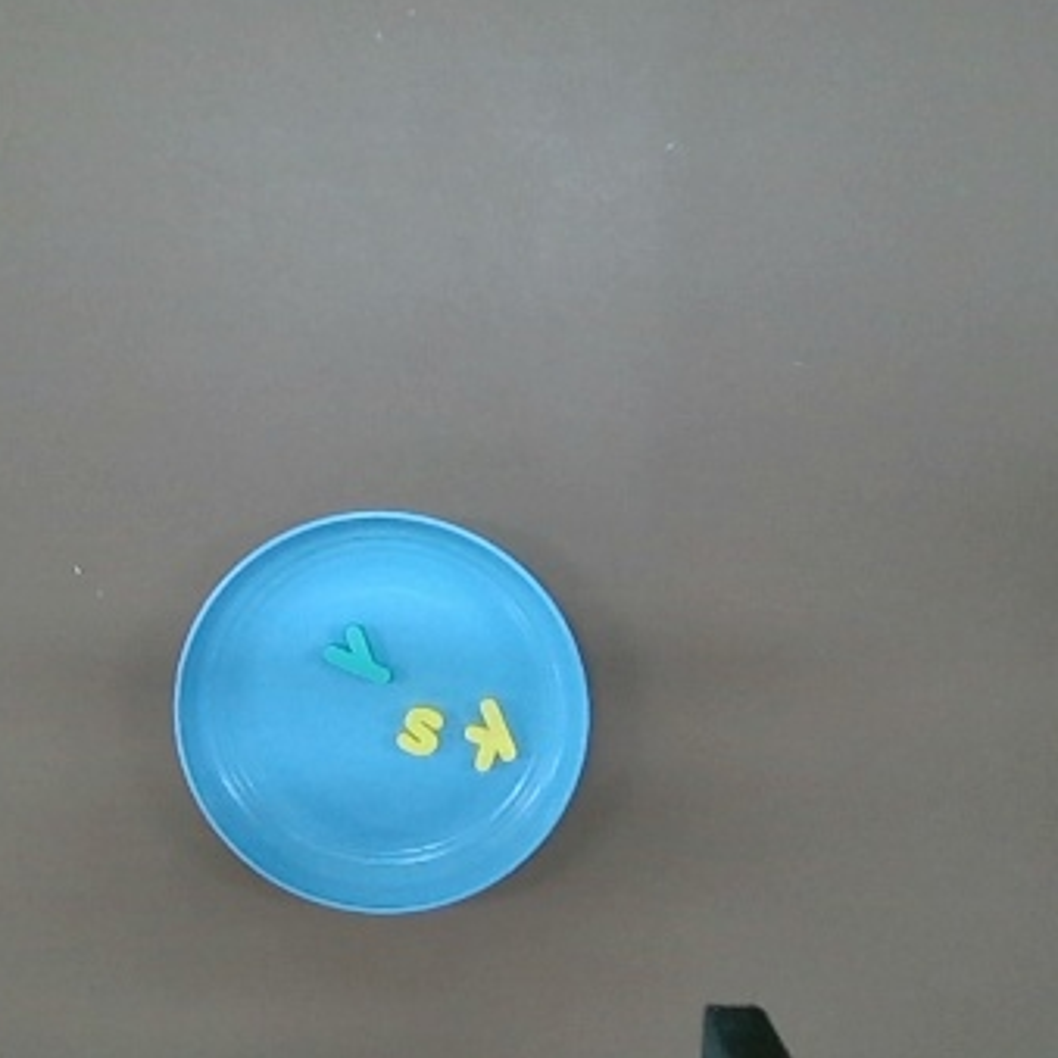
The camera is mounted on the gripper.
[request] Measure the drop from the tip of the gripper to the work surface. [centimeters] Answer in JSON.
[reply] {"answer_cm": 43.0}
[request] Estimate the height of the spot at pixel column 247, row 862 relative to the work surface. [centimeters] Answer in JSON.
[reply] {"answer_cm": 2.5}
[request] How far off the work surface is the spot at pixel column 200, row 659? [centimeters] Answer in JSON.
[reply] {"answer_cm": 1.7}
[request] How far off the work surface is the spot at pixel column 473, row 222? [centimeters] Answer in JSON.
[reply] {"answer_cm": 0.0}
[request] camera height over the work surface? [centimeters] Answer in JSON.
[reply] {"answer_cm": 58.2}
